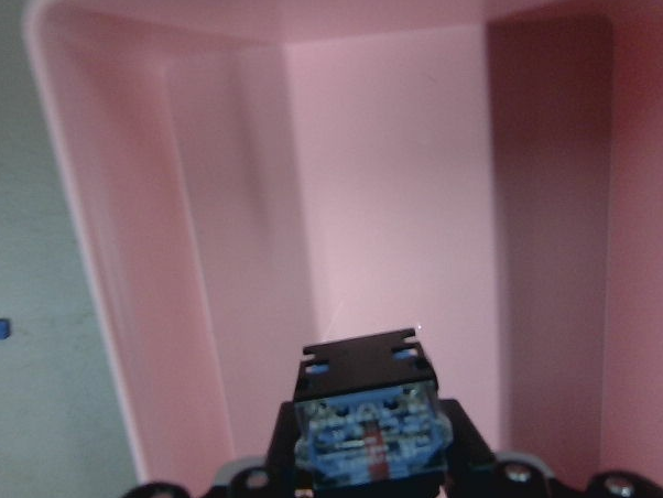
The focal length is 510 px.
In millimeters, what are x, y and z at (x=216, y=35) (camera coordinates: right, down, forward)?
(-49, -92, 218)

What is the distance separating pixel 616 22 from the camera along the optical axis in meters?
0.240

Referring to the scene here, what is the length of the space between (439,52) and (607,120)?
92 mm

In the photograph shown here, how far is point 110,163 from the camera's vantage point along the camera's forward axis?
185mm

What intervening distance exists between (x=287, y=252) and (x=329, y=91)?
8.4 cm

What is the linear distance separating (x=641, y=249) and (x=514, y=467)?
0.615 feet

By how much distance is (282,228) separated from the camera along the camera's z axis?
0.863 feet

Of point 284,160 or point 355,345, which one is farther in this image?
point 284,160

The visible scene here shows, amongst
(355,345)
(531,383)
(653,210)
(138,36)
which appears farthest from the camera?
(531,383)

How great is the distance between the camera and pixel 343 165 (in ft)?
0.841

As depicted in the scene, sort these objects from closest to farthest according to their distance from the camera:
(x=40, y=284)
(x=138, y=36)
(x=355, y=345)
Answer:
(x=355, y=345)
(x=138, y=36)
(x=40, y=284)

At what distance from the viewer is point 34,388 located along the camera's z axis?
0.939 feet

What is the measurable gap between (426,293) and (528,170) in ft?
0.271

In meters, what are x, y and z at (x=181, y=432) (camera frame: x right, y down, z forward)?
(-0.067, 0.081, 0.227)

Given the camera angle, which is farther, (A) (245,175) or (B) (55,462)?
(B) (55,462)

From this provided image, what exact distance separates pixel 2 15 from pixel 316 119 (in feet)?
0.500

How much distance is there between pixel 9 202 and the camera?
0.845 feet

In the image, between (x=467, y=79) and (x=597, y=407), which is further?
(x=597, y=407)

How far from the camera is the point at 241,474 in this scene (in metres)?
0.110

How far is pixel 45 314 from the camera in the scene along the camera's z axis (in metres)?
0.275

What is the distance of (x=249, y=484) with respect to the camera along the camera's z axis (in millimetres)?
109

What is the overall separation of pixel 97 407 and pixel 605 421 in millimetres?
293

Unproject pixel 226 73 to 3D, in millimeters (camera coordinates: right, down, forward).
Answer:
(-50, -84, 242)
